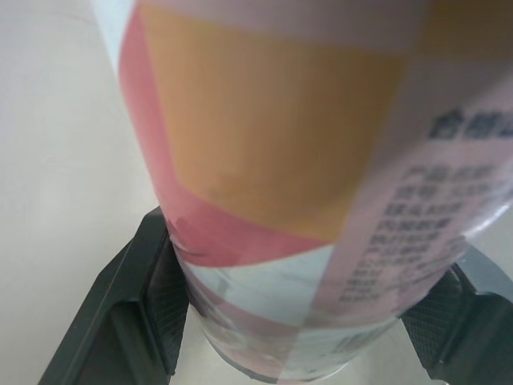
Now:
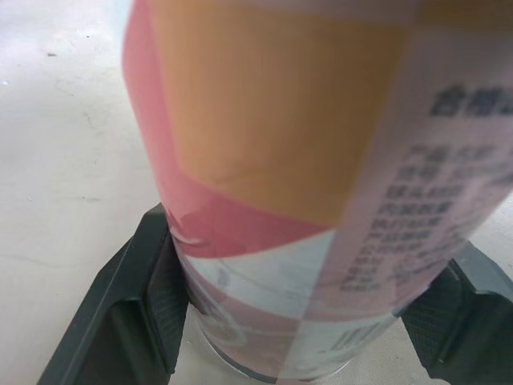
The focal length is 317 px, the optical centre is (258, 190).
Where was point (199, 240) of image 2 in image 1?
moved
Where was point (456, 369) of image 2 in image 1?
on the gripper
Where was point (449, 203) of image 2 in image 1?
moved
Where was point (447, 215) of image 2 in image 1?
moved
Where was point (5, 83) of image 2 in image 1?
out of view
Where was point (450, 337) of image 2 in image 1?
on the gripper
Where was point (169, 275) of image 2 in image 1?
on the gripper
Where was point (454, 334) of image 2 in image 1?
on the gripper
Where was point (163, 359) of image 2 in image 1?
on the gripper
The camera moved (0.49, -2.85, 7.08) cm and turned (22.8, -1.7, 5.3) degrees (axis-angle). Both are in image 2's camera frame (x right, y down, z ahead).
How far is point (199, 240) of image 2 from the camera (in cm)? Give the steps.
Match in image 1: it moved, so can't triangulate
Estimated depth ≈ 5.6 cm
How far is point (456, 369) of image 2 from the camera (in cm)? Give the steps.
Match in image 1: it moves with the camera, so can't triangulate
Estimated depth ≈ 6.4 cm
